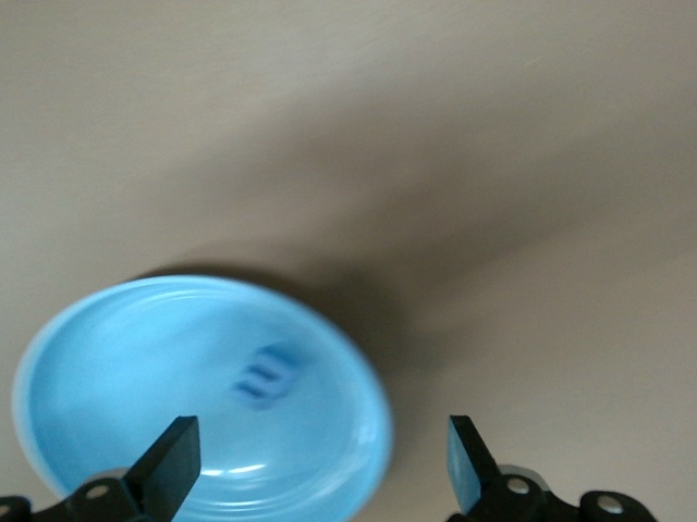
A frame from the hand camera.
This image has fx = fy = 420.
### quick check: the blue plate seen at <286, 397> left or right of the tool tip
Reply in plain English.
For alignment with the blue plate seen at <286, 397>, the direction of travel is left.

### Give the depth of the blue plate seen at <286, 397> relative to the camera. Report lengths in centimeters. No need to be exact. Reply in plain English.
The blue plate seen at <286, 397> sits 24 centimeters from the camera.

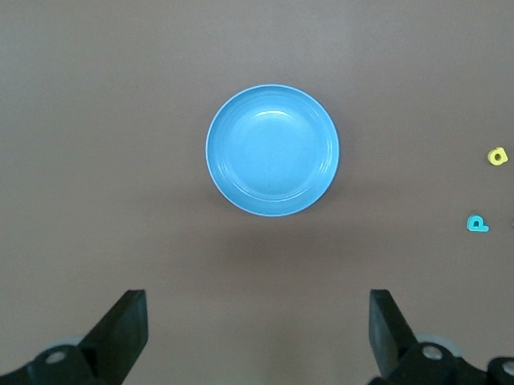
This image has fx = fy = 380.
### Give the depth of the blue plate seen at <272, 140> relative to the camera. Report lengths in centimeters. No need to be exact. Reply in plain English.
The blue plate seen at <272, 140> sits 57 centimeters from the camera.

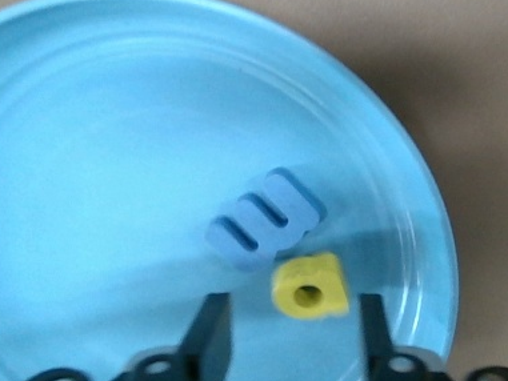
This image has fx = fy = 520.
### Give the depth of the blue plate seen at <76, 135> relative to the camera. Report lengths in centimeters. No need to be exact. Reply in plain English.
The blue plate seen at <76, 135> sits 17 centimeters from the camera.

